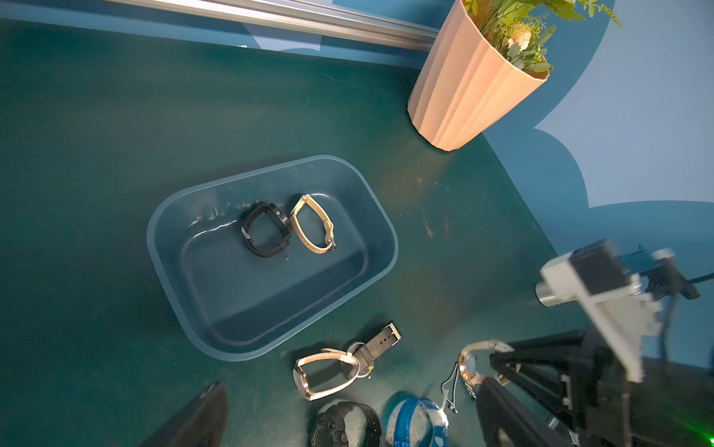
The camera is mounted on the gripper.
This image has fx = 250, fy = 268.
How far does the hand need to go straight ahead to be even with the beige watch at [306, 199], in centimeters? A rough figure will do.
24 centimeters
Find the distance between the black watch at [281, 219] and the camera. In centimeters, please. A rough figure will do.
29 centimeters
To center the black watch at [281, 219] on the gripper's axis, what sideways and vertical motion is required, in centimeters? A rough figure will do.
left by 8 centimeters, down by 3 centimeters
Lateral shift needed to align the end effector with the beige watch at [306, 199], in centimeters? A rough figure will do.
left by 6 centimeters
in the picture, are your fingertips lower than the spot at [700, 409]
no
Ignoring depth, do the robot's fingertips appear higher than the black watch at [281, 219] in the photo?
no
